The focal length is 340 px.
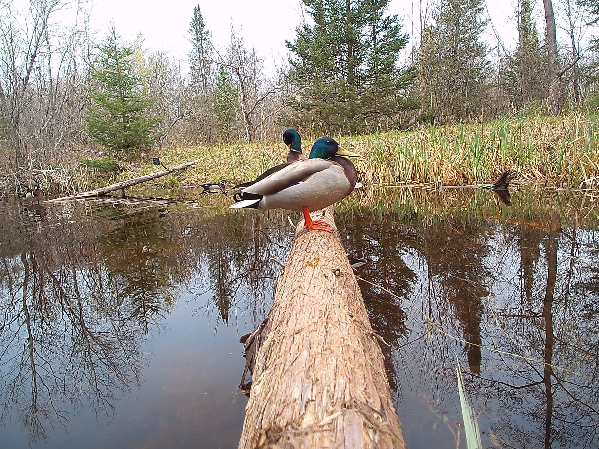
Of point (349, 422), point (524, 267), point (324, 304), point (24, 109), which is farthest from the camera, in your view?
point (24, 109)

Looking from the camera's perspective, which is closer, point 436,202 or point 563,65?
point 436,202

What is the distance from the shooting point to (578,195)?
490 centimetres

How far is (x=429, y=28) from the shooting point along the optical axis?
43.5 ft

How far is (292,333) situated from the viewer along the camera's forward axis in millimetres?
1242

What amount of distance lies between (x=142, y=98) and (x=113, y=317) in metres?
13.6

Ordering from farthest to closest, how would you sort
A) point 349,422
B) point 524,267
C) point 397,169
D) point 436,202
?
1. point 397,169
2. point 436,202
3. point 524,267
4. point 349,422

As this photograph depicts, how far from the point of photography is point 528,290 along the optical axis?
2.17m

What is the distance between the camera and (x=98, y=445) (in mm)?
1346

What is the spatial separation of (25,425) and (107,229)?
420 cm

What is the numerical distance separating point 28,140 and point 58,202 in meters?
5.41

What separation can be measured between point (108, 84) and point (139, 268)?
1252cm

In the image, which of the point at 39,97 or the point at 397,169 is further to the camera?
the point at 39,97

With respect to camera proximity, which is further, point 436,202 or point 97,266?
point 436,202

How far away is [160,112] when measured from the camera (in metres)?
21.3

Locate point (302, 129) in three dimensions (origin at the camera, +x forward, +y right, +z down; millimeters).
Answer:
(16187, 152, -4478)

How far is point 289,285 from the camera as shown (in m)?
1.77

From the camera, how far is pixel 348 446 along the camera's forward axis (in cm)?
75

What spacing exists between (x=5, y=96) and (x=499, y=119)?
51.8ft

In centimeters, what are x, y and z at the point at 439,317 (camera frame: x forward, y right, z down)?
(198, 81, 54)

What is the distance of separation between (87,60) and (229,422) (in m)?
21.1

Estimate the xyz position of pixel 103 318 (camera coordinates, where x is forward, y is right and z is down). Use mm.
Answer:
(2381, -1352, 647)

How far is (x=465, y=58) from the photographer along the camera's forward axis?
1656cm
